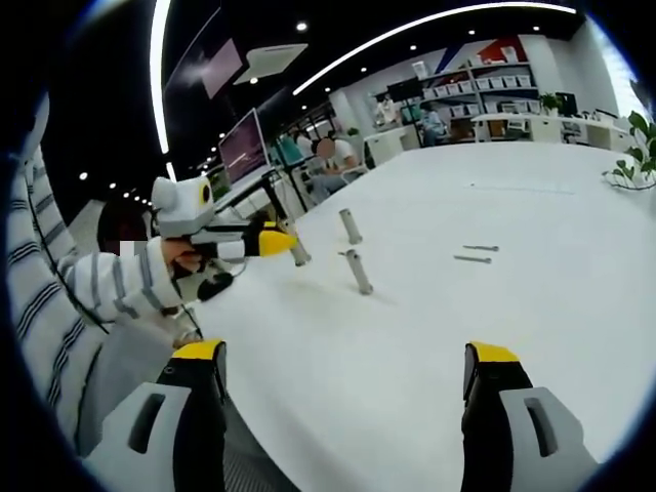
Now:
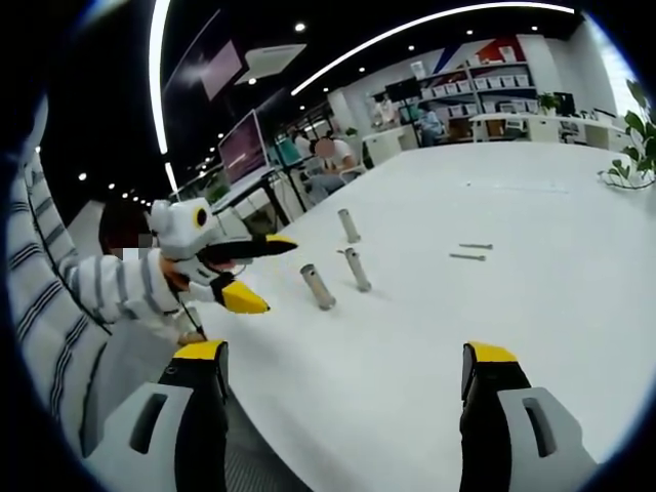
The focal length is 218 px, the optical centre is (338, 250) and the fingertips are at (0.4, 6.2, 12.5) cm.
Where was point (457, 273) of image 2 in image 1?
[461, 276]
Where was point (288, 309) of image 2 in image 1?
[288, 309]
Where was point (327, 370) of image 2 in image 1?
[327, 374]
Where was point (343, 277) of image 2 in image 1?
[345, 279]
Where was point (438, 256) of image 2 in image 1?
[441, 258]
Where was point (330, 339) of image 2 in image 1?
[331, 343]
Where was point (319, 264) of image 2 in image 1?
[319, 267]
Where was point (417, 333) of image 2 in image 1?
[420, 338]
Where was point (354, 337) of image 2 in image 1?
[355, 341]
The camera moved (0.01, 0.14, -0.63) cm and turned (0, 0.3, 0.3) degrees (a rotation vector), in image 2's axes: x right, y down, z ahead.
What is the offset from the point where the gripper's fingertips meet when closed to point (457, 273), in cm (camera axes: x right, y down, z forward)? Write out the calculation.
In image 1: (461, 276)
Lens distortion: too large to triangulate
Depth ≈ 24.1 cm
Right of the camera ≈ 14.8 cm
Down from the camera ≈ 2.9 cm
From the fingertips = (right, down, depth) - fingertips = (14.8, 2.9, 24.1) - (0.4, 6.2, 12.5) = (14.4, -3.3, 11.6) cm
Is that point where the fingertips would close? no
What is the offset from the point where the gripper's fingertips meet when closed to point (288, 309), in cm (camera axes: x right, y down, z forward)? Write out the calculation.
In image 1: (288, 309)
Lens distortion: small
With the camera's turn undone = (288, 309) rotated by (0, -0.3, -0.3) degrees = (287, 309)
Shift in x = 287 - 288 = -1 px, too small to triangulate
Depth ≈ 31.3 cm
Right of the camera ≈ -7.5 cm
Down from the camera ≈ 8.8 cm
From the fingertips = (right, down, depth) - fingertips = (-7.5, 8.8, 31.3) - (0.4, 6.2, 12.5) = (-7.9, 2.6, 18.8) cm
Is that point where the fingertips would close? no
